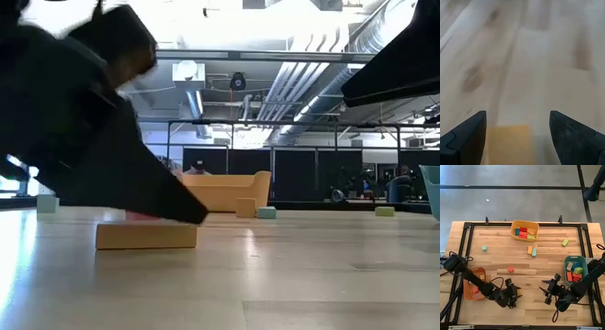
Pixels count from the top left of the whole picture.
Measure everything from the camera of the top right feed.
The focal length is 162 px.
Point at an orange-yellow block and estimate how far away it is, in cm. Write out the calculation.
Pixel: (509, 148)
Endpoints: (488, 151), (534, 151)
Apparent size = 534 − 488 = 46 px
True size ≈ 3.3 cm
Depth = focal length × true size / apparent size = 162 × 3.3 / 46 = 11.6 cm
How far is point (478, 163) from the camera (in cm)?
8.6
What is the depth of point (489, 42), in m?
0.197
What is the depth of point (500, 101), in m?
0.144
